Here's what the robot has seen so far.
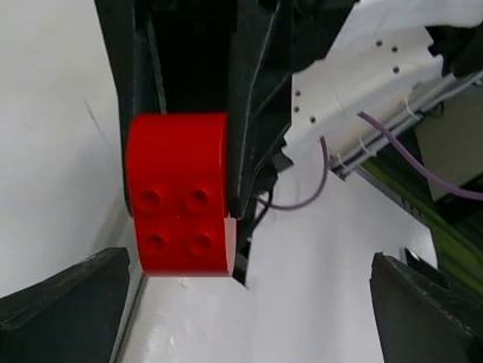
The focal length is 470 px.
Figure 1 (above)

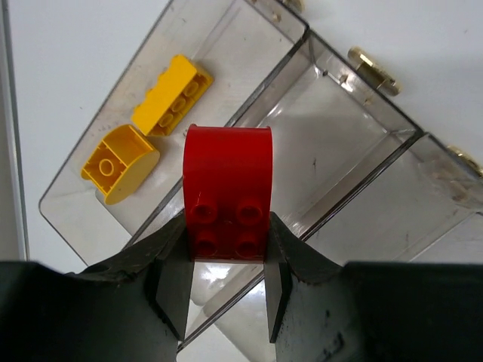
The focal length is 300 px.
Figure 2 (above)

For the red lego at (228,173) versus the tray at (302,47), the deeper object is the tray.
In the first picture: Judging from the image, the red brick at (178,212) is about 5.6 cm long.
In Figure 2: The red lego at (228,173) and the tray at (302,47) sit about 9.8 cm from each other.
